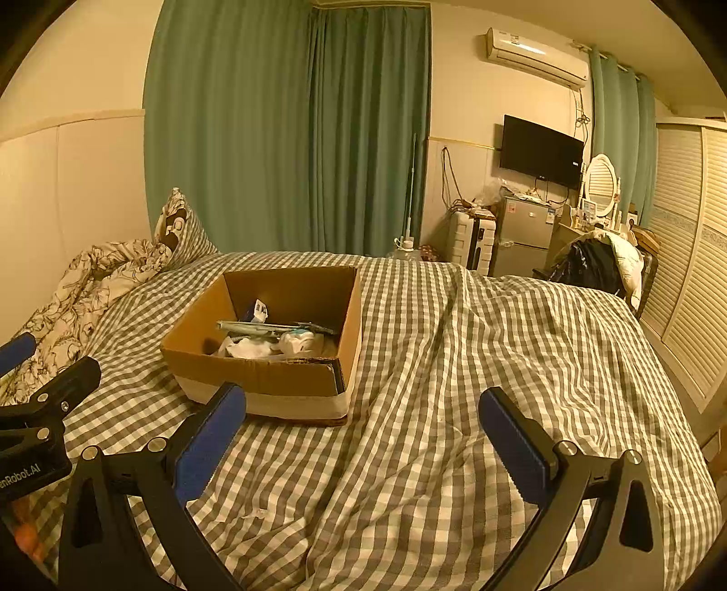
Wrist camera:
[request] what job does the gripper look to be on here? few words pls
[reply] Probably packing or unpacking a box
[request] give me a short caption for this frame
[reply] Cardboard box on a bed in a bedroom
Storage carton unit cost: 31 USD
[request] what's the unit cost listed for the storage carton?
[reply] The storage carton is listed at 31 USD per unit.
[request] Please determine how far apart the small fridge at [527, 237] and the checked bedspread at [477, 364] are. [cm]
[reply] 169
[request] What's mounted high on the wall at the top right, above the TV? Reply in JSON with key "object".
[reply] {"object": "air conditioner"}
